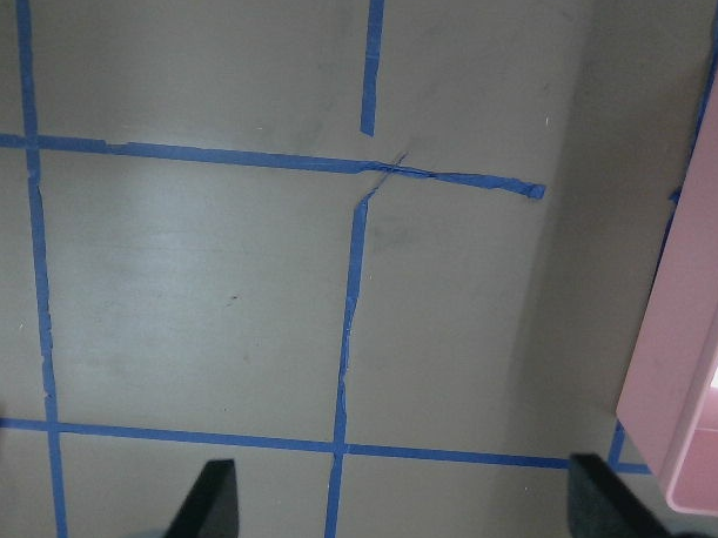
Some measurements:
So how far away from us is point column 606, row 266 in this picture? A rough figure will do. ~17 inches
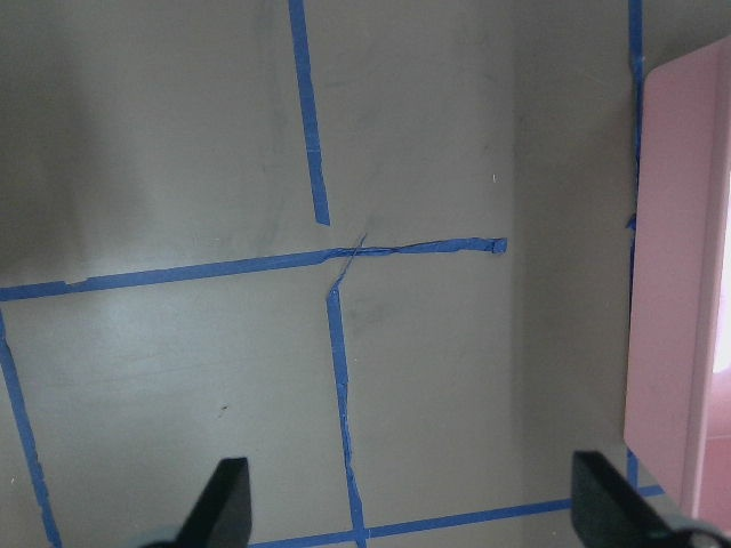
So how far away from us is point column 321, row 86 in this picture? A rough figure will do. ~14 inches
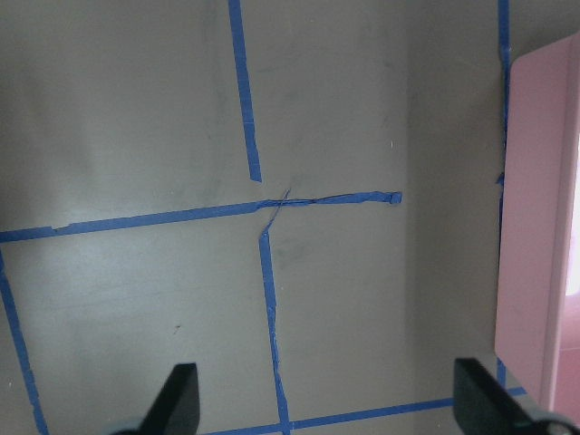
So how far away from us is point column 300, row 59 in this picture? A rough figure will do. ~14 inches
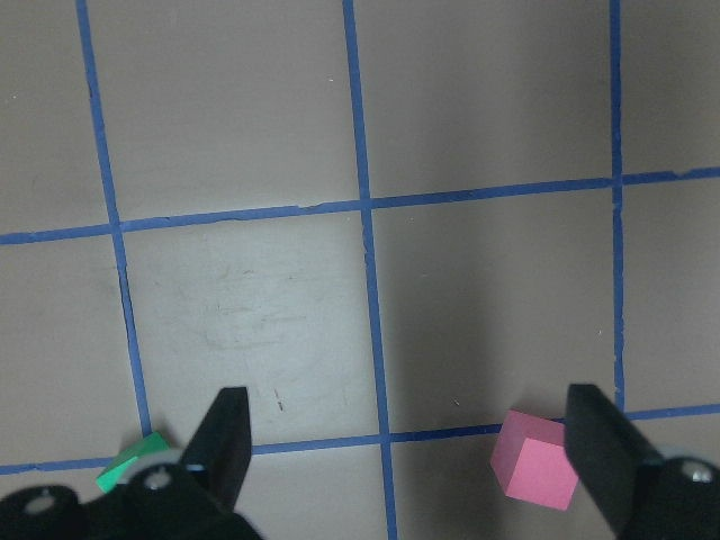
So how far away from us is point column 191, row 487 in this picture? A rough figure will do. ~4 inches
